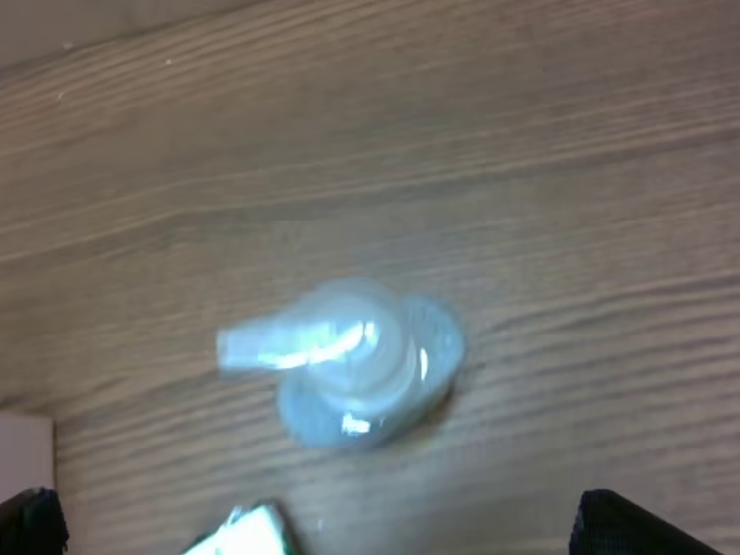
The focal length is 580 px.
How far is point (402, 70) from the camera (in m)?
0.38
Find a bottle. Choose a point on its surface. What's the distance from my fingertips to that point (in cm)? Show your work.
Where the fingertips would meet: pixel (308, 522), depth ≈ 9.5 cm
Bottle: pixel (363, 345), depth ≈ 17.0 cm
Ahead = object depth - fingertip depth = 17.0 - 9.5 = 7.5 cm
Right of the fingertips ≈ 1.6 cm
Down from the fingertips ≈ -2.4 cm
Distance = √(ahead² + right² + down²) = √(7.5² + 1.6² + (-2.4)²) = 8.0 cm
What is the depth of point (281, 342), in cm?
17.1
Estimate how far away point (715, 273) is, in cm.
30.9
